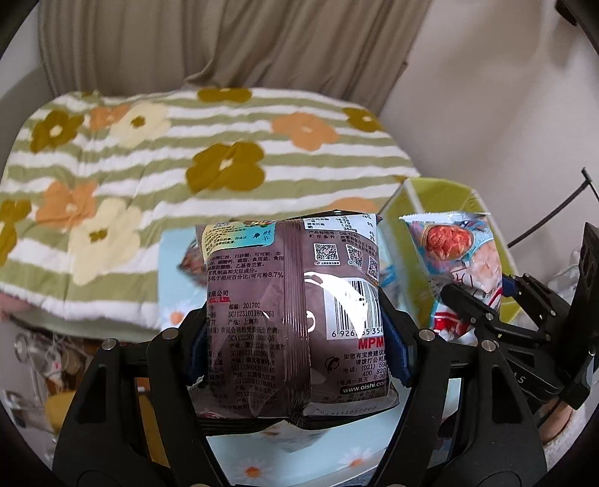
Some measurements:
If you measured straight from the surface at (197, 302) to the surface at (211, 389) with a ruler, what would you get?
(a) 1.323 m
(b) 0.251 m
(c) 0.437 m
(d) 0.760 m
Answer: (b)
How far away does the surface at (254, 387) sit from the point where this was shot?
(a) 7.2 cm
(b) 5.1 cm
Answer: (a)
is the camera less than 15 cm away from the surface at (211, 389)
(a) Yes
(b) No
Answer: (a)
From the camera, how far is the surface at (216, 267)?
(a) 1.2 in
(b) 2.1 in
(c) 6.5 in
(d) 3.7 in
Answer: (d)
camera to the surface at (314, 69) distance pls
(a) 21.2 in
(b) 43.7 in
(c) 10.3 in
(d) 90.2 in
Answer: (b)
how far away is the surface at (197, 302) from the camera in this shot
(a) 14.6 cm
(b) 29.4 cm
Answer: (b)
